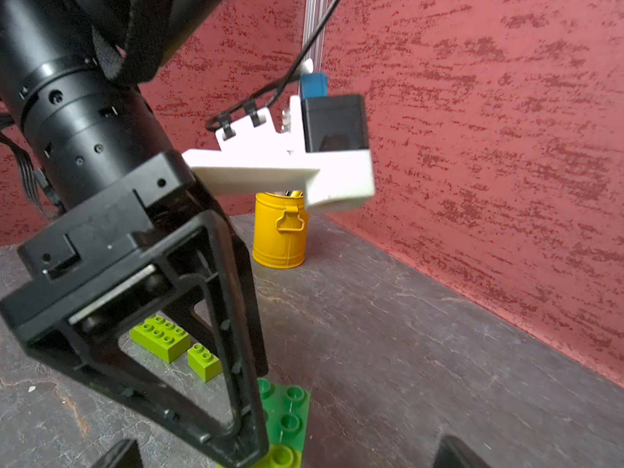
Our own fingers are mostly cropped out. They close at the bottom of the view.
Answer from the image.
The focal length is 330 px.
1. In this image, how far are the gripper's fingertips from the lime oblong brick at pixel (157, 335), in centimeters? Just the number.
28.9
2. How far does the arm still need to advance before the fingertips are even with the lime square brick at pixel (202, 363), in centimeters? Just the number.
19.1
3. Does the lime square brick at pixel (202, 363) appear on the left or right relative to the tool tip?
left
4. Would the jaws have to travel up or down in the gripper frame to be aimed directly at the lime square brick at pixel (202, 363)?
down
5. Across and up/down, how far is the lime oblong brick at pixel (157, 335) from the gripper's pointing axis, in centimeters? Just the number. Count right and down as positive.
[-13.7, 12.4]
